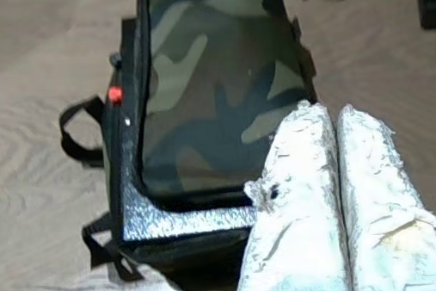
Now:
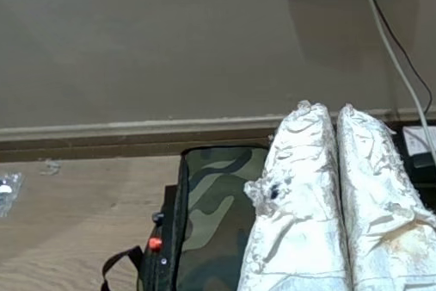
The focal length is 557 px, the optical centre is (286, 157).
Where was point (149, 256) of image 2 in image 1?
[110, 111]
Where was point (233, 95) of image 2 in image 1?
out of view
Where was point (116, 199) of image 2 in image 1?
[69, 20]
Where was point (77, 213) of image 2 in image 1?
[25, 39]
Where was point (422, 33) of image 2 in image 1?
out of view
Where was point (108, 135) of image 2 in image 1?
out of view
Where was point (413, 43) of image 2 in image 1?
out of view
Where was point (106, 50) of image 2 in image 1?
out of view
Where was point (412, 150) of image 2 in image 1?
out of view
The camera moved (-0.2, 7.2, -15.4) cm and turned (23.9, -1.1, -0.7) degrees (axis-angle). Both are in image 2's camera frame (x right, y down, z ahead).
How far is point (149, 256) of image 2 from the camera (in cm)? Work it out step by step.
In image 1: (110, 111)
Lens distortion: small
Without the rotation = (110, 111) rotated by (-23.9, 1.1, 0.7) degrees = (112, 348)
Disparity in y = 348 - 256 = 92 px
Pixels from centre = 348 - 157 = 191 px
Depth = (focal length * move down - pixels from centre * move ahead) / disparity = (557 * 7.2 - 191 * (-15.4)) / 92 = (4010.4 - (-2941.4)) / 92 = 6951.8 / 92 = 75.6 cm
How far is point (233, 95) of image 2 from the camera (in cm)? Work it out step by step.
In image 1: out of view, so can't triangulate
Depth by eye ≈ 99.5 cm
